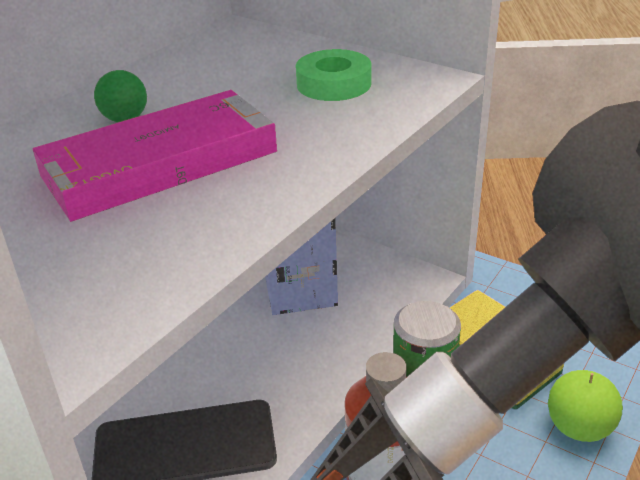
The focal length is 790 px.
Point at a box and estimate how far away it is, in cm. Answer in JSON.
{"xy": [153, 153], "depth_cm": 56.6}
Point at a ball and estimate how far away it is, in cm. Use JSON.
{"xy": [120, 95], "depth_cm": 63.2}
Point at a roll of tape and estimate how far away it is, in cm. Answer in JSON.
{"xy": [333, 83], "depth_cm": 66.9}
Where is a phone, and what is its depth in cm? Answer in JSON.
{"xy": [187, 444], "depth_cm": 66.8}
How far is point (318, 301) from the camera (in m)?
0.807
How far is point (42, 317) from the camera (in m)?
0.466
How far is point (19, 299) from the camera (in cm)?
35.3
